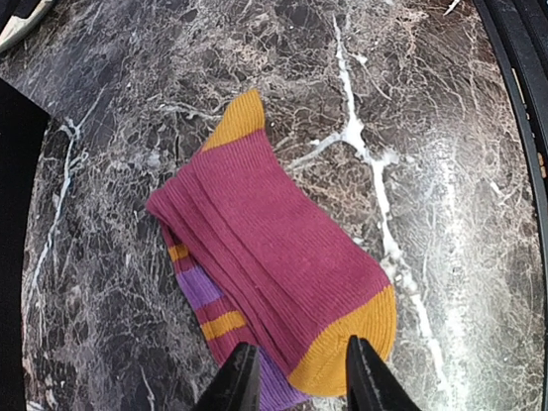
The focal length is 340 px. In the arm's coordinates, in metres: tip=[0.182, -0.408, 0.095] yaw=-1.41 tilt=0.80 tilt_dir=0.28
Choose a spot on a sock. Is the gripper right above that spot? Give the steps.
Sock: pixel (308, 291)
Where the gripper would land: (318, 333)
Gap right in the image ~ -0.005 m
Gap up in the image ~ 0.021 m
Image right, in the arm's axes = (cos(yaw), sin(yaw)) = (cos(-1.41), sin(-1.41)) = (0.160, -0.987)
Image up, in the arm's axes = (-sin(yaw), cos(yaw)) = (0.987, 0.160)
Move = gap right * image right + gap up * image up = -0.005 * (0.160, -0.987) + 0.021 * (0.987, 0.160) = (0.020, 0.008) m
New position = tip + move = (0.182, -0.408) + (0.020, 0.008) = (0.202, -0.400) m
Length of the move = sqrt(0.020**2 + 0.008**2) = 0.022 m
Lined up (within 0.02 m)? 0.022 >= 0.02, so no
